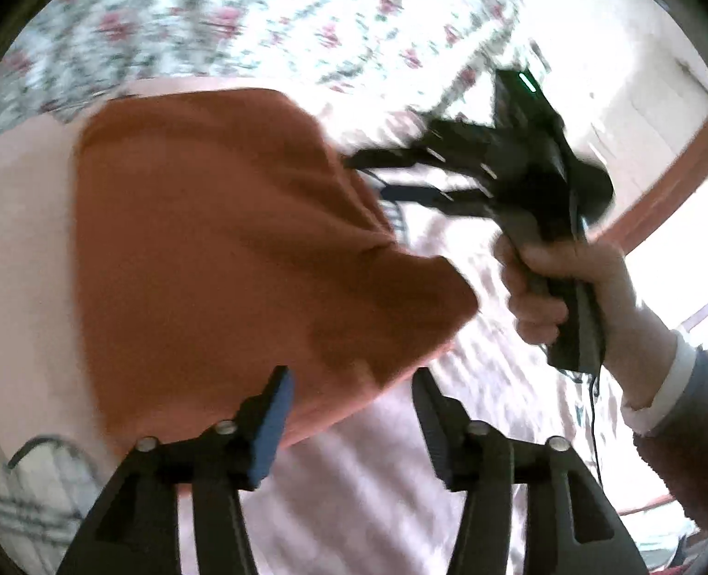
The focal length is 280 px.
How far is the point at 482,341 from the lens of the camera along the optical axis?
0.260 metres

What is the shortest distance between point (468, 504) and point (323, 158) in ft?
0.865

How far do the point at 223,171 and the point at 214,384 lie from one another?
15.4 centimetres

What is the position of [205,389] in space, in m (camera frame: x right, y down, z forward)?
(-0.075, 0.051, 0.123)

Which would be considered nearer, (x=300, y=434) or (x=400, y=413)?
(x=300, y=434)

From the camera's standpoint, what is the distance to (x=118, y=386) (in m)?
0.103

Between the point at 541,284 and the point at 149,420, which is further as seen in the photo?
the point at 541,284

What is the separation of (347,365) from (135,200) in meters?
0.182

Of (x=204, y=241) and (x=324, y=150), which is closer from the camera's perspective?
(x=204, y=241)

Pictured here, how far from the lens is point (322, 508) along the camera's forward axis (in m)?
0.127

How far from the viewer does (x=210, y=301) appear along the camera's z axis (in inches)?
5.75

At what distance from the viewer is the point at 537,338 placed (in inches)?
5.62

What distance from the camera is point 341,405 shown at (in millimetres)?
146

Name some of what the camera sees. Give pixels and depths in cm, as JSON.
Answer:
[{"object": "pink blanket", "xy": [367, 497], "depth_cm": 14.1}, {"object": "rust-orange knit garment", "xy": [210, 248], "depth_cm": 16.1}]

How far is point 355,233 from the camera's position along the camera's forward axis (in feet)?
0.681

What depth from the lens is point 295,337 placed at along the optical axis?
0.158 m

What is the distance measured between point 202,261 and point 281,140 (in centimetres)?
14.5

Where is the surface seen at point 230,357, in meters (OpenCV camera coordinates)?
(-0.064, 0.036, 0.136)
